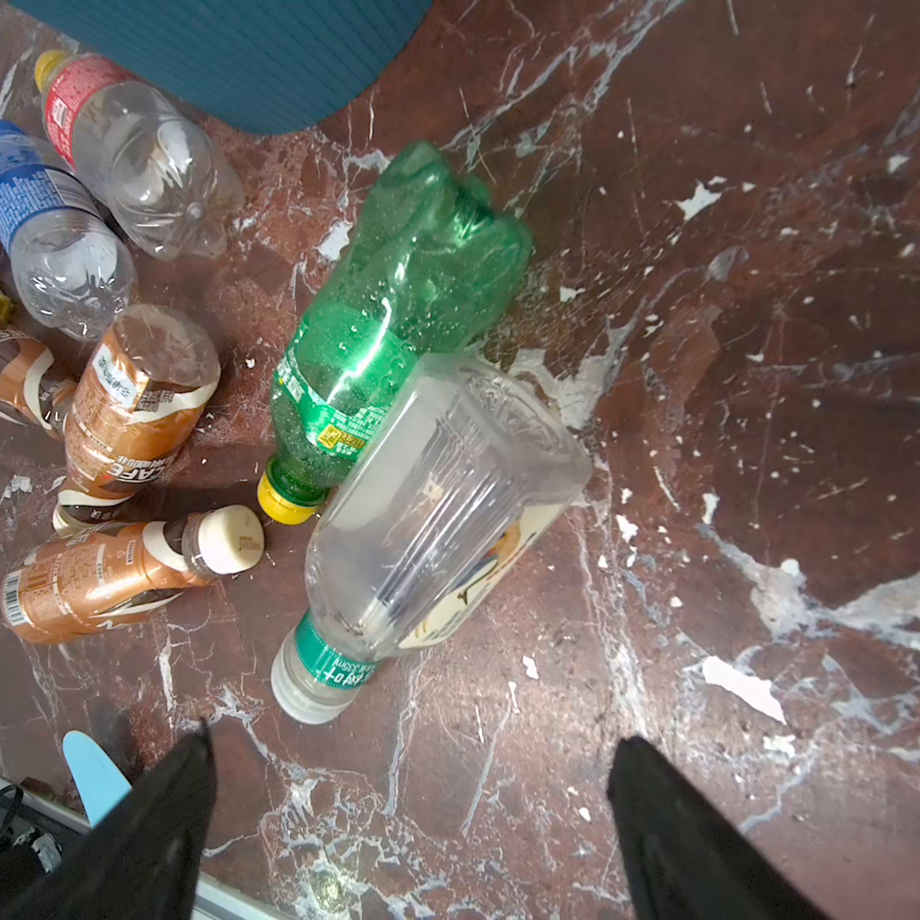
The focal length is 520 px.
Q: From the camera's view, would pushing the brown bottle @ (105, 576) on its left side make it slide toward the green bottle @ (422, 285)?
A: Yes
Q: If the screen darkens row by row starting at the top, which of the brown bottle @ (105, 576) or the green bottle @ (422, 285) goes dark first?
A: The green bottle
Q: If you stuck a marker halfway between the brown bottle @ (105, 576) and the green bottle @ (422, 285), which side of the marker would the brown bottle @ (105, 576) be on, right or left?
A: Left
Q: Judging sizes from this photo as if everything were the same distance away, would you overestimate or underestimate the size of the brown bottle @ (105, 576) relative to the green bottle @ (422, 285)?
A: Underestimate
